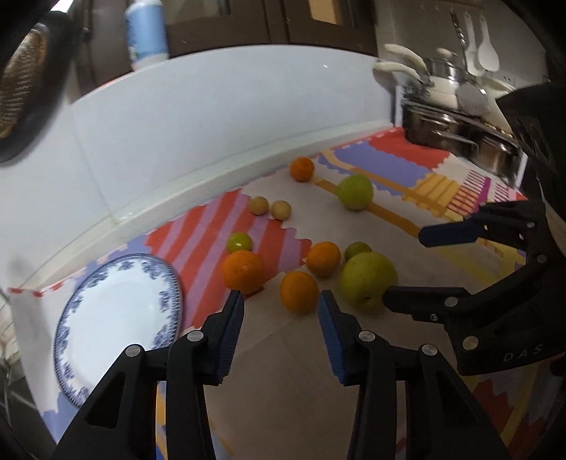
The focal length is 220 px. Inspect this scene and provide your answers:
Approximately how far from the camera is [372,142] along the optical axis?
469mm

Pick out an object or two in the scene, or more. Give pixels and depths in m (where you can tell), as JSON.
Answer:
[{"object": "orange", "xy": [299, 291], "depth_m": 0.170}, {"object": "utensil rack", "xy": [460, 130]}, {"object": "big green fruit", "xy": [368, 279], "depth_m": 0.149}, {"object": "bottle", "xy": [146, 32]}, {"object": "empty blue-rimmed plate", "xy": [117, 318], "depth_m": 0.186}]

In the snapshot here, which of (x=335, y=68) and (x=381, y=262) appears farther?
(x=335, y=68)

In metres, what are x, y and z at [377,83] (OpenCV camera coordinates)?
(0.259, -0.418, 0.423)

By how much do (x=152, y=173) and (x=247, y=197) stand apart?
0.155 m

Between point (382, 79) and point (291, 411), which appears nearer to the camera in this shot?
point (291, 411)

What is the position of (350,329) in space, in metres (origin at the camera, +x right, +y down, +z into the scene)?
(0.028, 0.036, 0.080)

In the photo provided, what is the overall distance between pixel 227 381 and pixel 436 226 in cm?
20.6

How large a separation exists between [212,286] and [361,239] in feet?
0.566

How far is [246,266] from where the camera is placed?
7.50 inches

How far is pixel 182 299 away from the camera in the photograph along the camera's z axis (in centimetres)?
20.6

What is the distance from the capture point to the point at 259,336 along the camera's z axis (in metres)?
0.169

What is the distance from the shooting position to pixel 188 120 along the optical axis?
0.263 meters

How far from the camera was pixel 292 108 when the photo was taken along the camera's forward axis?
349 millimetres

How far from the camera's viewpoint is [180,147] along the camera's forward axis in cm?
27.9

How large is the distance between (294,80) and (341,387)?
0.439m

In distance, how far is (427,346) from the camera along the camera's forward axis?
6.1cm

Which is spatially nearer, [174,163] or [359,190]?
[359,190]
